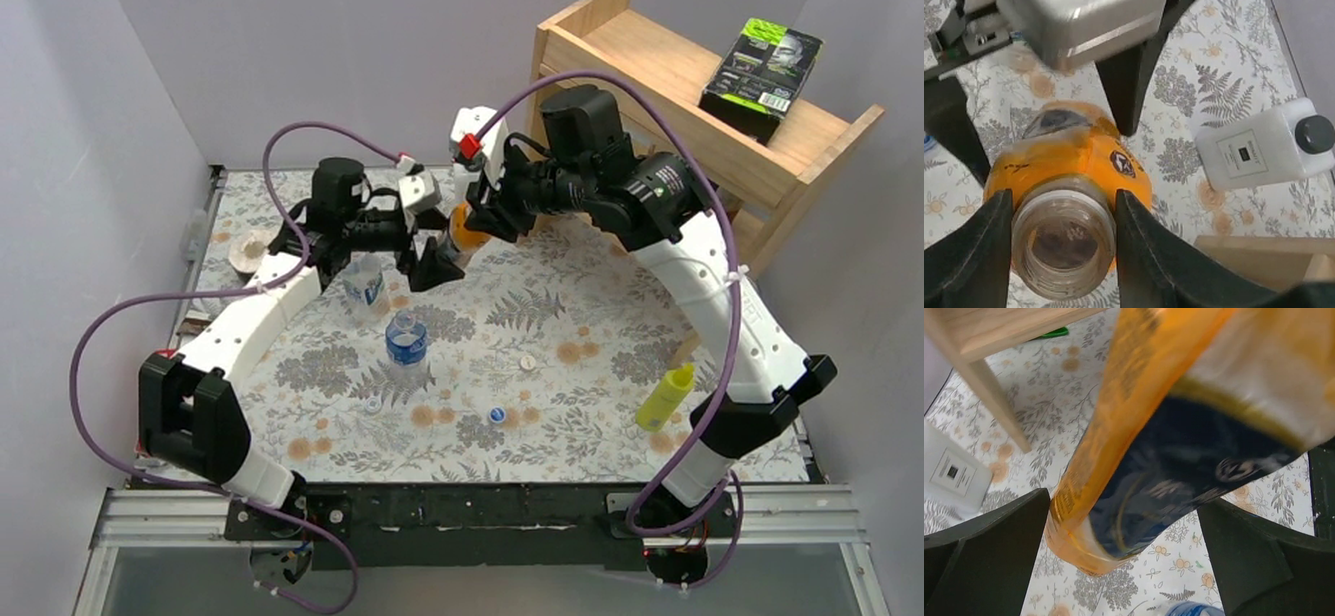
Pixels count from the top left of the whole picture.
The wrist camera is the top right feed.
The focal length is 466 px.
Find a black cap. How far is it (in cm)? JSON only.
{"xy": [1315, 134], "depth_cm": 42.4}
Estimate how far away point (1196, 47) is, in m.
0.619
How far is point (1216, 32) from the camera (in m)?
0.632
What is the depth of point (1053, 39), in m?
0.126
